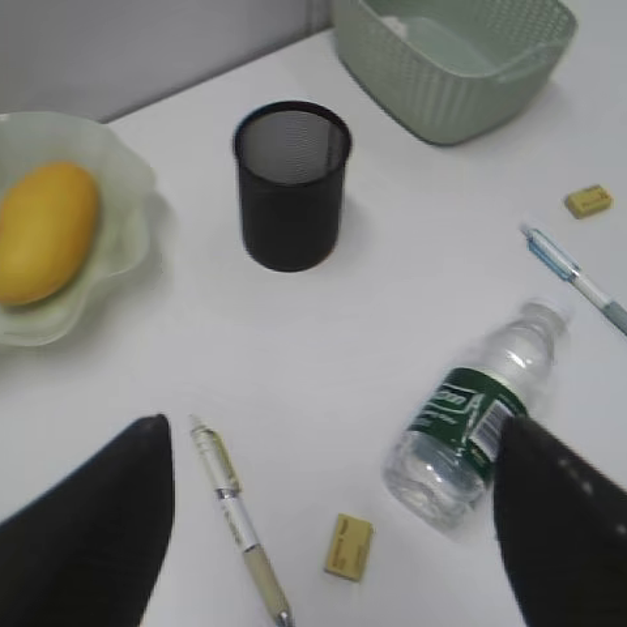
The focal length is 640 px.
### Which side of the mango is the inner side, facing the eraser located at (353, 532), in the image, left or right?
right

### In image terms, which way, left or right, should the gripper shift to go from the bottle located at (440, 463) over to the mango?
left

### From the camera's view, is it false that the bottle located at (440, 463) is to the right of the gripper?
no

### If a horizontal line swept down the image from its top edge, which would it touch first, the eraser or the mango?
the mango

